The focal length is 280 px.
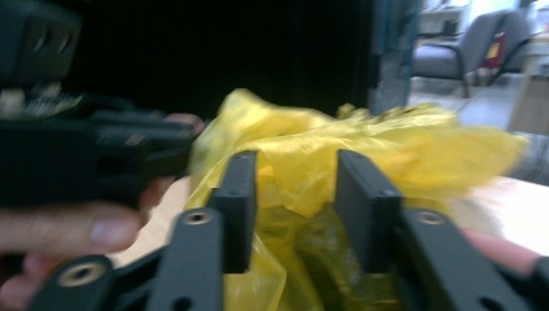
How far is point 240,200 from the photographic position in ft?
0.248

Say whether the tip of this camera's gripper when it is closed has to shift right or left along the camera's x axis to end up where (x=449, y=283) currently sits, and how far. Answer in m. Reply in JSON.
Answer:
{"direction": "right", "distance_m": 0.023}

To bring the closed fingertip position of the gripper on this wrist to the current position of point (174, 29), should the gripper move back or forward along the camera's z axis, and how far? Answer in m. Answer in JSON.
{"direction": "forward", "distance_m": 0.954}

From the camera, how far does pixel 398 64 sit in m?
1.799

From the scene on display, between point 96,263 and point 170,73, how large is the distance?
115.5cm

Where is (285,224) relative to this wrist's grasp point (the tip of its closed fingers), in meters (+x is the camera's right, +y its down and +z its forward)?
(-0.002, 0.033, 0.049)

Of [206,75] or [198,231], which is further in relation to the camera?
[206,75]

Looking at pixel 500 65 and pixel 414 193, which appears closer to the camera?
pixel 414 193

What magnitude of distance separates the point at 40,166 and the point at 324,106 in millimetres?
1583

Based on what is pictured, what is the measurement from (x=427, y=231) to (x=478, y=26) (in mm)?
3506

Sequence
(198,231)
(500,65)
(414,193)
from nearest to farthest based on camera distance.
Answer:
1. (198,231)
2. (414,193)
3. (500,65)

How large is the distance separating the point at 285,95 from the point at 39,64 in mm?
1546

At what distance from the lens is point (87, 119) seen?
0.132m

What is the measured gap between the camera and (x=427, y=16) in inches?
133.50

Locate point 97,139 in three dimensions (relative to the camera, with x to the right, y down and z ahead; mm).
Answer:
(-68, -6, 107)

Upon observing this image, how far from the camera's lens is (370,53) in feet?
4.608

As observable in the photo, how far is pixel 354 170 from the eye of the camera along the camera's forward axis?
88 mm

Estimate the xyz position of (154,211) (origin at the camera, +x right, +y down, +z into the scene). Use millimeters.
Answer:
(-193, 92, 456)

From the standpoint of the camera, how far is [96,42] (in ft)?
2.905

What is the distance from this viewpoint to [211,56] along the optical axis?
122.0cm

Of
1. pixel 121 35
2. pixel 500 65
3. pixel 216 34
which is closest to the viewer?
pixel 121 35

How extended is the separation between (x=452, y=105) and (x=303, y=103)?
5.687 ft

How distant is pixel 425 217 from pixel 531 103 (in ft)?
5.403

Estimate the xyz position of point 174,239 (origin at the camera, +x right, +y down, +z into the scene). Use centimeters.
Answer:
(-2.2, 1.9, 6.3)

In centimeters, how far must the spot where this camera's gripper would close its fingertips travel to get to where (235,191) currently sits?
3.9

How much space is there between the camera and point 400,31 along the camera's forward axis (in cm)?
176.5

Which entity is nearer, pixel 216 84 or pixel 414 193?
pixel 414 193
